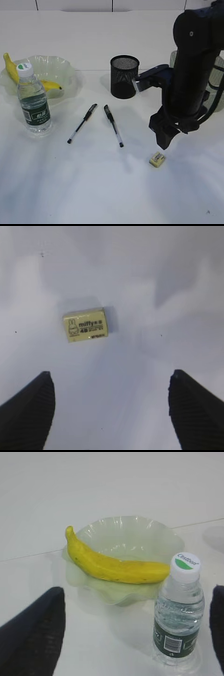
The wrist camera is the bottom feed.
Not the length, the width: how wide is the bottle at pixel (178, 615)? about 5.7 cm
